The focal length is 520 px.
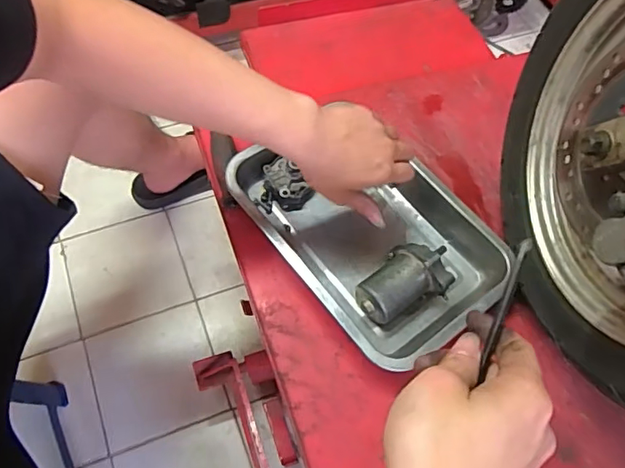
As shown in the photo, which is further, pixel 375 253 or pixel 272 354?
pixel 375 253

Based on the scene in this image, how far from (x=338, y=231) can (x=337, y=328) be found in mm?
119

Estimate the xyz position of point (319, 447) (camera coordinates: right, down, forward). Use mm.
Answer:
(7, 209, 506)

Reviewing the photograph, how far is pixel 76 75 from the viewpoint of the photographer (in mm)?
392

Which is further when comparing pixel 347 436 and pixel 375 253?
pixel 375 253

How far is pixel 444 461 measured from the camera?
24.2 centimetres

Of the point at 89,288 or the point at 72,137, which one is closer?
the point at 72,137

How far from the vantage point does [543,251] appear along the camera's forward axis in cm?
55.6

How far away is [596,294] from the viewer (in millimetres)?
502

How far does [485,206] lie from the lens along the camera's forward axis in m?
0.660

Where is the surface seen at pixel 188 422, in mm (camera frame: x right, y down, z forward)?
(-197, 298, 803)

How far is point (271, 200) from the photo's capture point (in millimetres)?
623

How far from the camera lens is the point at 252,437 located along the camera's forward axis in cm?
67.4

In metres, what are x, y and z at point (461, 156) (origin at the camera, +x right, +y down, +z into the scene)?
(0.195, -0.102, 0.693)

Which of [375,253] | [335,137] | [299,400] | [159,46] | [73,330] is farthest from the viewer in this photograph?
[73,330]

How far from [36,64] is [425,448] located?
0.371 meters

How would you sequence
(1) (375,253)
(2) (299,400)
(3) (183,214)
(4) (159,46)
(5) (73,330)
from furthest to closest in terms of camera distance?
(3) (183,214) > (5) (73,330) > (1) (375,253) > (2) (299,400) > (4) (159,46)

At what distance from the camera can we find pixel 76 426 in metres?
0.789

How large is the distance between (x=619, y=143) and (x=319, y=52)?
19.26 inches

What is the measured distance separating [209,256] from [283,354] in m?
0.428

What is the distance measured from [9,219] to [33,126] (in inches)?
3.88

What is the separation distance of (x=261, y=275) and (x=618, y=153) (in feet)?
1.167

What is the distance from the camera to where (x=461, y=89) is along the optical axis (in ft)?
2.472
